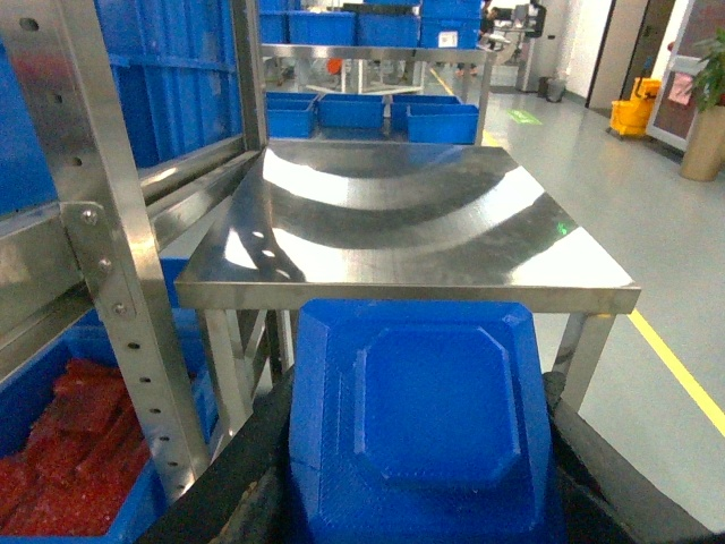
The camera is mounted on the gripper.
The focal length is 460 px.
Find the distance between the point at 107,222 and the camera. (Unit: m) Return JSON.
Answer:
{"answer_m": 0.399}
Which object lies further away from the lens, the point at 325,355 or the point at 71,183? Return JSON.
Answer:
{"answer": "point at 71,183"}
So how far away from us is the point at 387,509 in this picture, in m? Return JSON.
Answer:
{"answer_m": 0.065}
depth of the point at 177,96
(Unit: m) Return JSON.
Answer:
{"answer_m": 0.740}
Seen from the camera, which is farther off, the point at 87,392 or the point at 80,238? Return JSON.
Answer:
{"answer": "point at 87,392"}
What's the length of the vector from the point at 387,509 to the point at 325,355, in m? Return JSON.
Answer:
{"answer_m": 0.025}
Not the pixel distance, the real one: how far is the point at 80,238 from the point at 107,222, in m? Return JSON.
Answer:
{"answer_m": 0.029}
